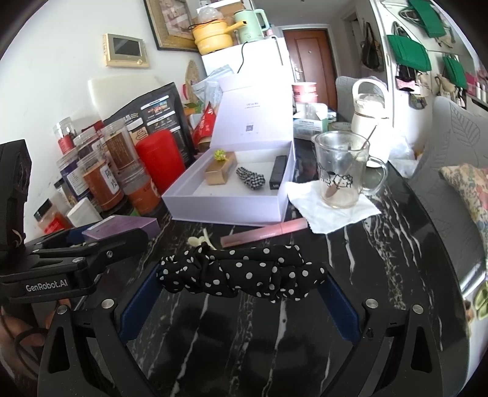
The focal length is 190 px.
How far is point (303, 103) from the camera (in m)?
0.495
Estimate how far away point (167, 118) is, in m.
0.463
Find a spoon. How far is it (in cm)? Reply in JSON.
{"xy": [332, 190], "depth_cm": 26.2}
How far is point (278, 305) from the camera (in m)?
0.192
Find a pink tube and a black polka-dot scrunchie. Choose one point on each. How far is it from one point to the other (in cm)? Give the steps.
Pink tube: pixel (265, 234), depth ≈ 27.1 cm
Black polka-dot scrunchie: pixel (241, 275), depth ≈ 9.1 cm
Gap in the image plane ≈ 3.6 cm
Depth gap = 27.1 - 9.1 = 18.0 cm
Total distance = sqrt(gap in the image plane^2 + depth gap^2) = sqrt(3.6^2 + 18.0^2) = 18.4 cm
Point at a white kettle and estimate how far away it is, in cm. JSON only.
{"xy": [368, 119], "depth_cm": 28.4}
